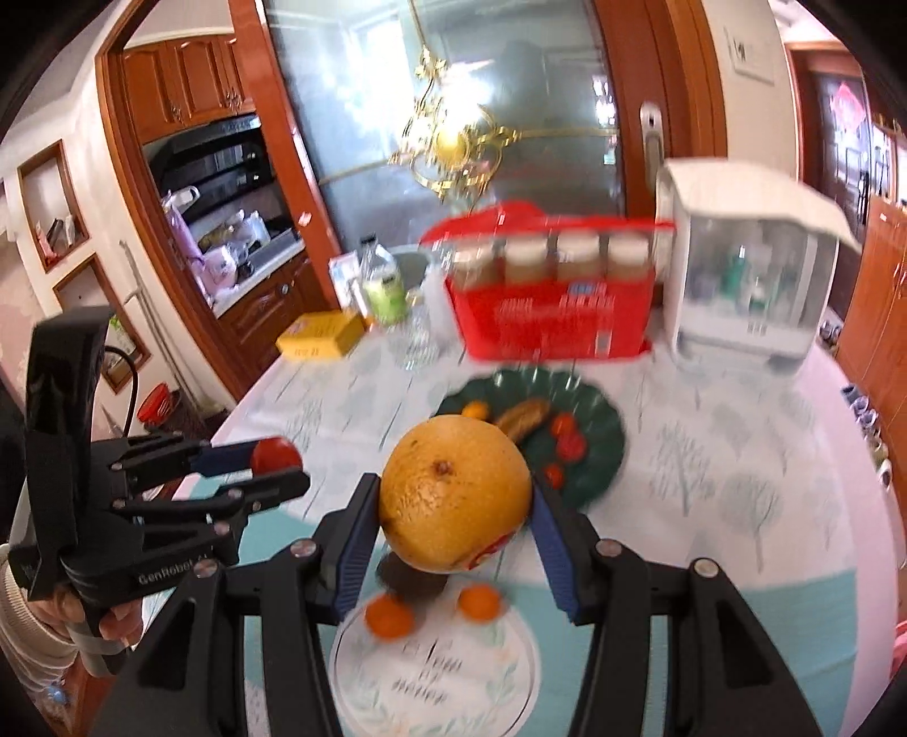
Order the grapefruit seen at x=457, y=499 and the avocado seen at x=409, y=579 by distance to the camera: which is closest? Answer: the grapefruit
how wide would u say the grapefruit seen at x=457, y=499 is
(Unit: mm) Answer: 52 mm
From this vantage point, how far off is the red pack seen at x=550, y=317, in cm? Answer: 44.9 cm
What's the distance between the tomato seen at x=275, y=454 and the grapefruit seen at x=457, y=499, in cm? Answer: 12.9 cm
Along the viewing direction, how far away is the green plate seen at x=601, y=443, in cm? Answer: 37.3 cm
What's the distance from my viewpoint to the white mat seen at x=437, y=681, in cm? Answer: 23.2 cm
